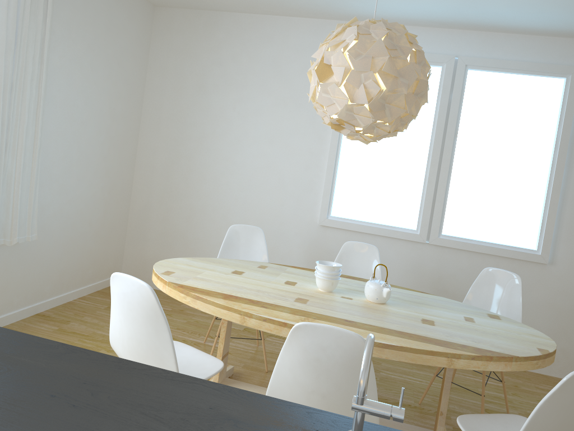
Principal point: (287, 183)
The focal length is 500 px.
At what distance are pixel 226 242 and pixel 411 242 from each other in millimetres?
1624

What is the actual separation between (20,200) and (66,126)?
748mm

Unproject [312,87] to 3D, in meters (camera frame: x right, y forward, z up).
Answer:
(0.13, 2.58, 0.50)

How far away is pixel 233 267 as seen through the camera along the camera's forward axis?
3.08 meters

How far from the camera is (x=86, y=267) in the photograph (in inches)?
170

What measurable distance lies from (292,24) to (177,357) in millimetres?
3151

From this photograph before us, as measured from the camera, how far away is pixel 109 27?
4.14 metres

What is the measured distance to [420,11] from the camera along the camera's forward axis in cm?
382

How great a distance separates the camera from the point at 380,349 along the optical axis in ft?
6.94

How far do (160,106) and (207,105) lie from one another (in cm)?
48

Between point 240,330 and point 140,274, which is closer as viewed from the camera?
point 240,330

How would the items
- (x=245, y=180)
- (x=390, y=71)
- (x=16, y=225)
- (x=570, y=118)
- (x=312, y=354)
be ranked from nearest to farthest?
(x=312, y=354), (x=390, y=71), (x=16, y=225), (x=570, y=118), (x=245, y=180)

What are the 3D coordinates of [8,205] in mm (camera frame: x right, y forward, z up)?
(-1821, 3240, -137)

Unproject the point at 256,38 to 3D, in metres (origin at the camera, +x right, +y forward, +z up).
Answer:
(-0.28, 4.54, 1.33)

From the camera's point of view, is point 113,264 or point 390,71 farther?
point 113,264

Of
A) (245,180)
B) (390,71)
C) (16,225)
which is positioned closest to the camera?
(390,71)

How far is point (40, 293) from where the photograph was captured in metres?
3.81

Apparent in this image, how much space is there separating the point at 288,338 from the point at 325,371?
169 mm

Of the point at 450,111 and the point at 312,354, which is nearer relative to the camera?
the point at 312,354

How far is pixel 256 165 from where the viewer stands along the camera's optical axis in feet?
15.0

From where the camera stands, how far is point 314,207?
14.6 feet

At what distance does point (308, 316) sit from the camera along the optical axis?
7.60ft

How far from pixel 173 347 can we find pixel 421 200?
2813mm
